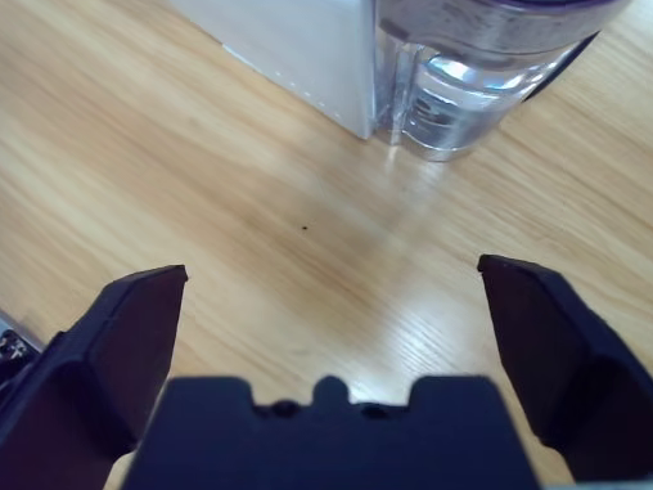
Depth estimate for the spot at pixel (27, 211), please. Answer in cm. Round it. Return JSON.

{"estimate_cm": 31}

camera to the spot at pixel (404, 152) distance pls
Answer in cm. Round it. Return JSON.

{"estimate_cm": 27}

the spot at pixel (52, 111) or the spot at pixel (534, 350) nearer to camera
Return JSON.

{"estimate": "spot at pixel (534, 350)"}

